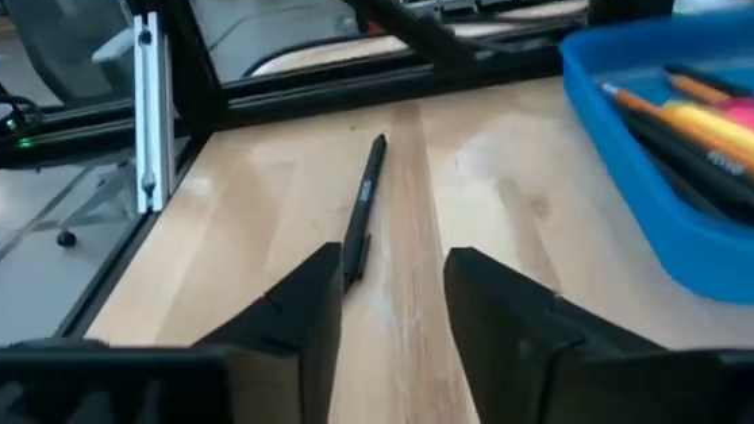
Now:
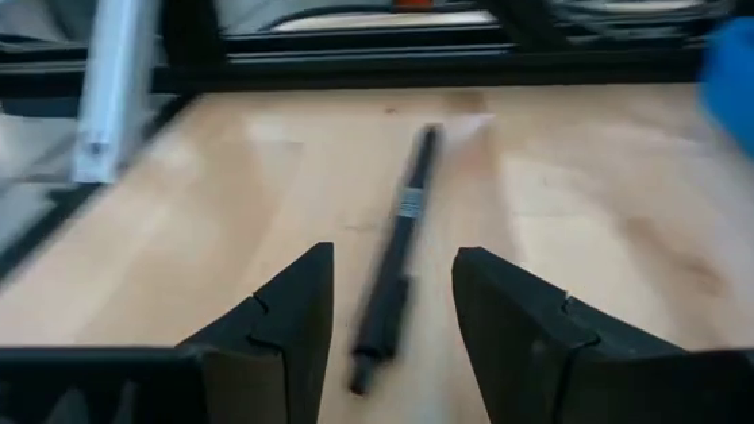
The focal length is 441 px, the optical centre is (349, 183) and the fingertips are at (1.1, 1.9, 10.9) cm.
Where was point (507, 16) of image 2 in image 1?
[424, 47]
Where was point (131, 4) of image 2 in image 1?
[154, 80]
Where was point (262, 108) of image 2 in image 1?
[260, 139]
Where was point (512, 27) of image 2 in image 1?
[429, 54]
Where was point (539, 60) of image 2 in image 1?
[455, 73]
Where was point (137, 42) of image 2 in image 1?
[163, 106]
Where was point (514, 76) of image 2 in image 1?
[439, 87]
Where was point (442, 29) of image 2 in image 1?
[384, 57]
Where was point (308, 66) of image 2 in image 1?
[290, 102]
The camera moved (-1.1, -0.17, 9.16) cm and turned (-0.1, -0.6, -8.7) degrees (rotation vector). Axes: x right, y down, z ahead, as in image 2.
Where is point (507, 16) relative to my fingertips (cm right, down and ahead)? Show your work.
In image 1: (424, 47)
Lens distortion: small
With the camera's turn undone = (424, 47) rotated by (0.1, 0.6, 8.7) degrees = (449, 59)
Disparity in x = 449 - 507 = -58 px
Pixels from centre = 449 - 349 = 100 px
Depth = (focal length × move right - pixels from centre × move ahead) / disparity = (441 × (-1.1) - 100 × 9.16) / (-58) = (-485.1 - 916) / (-58) = -1401.1 / (-58) = 24.2 cm
Right of the camera = (x - centre x) × depth / focal length = (507 - 349) × 24.2 / 441 = 8.7 cm
Down from the camera = (y - centre y) × depth / focal length = (16 - 183) × 24.2 / 441 = -9.2 cm
From the fingertips = (right, down, depth) - fingertips = (8.7, -9.2, 24.2) - (1.1, 1.9, 10.9) = (7.6, -11.1, 13.3) cm
Between the fingers? no
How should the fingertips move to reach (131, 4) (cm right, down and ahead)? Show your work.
In image 1: (154, 80)
Lens distortion: small
With the camera's turn undone = (154, 80) rotated by (0.1, 0.6, 8.7) degrees = (177, 52)
Disparity in y = 52 - 4 = 48 px
Pixels from centre = 52 - 183 = -131 px
Depth = (focal length × move down - pixels from centre × move ahead) / disparity = (441 × (-0.17) - (-131) × 9.16) / 48 = (-74.97 - (-1199.96)) / 48 = 1124.99 / 48 = 23.4 cm
Right of the camera ≈ -11.6 cm
Down from the camera ≈ -9.6 cm
From the fingertips = (right, down, depth) - fingertips = (-11.6, -9.6, 23.4) - (1.1, 1.9, 10.9) = (-12.7, -11.5, 12.5) cm
Between the fingers? no
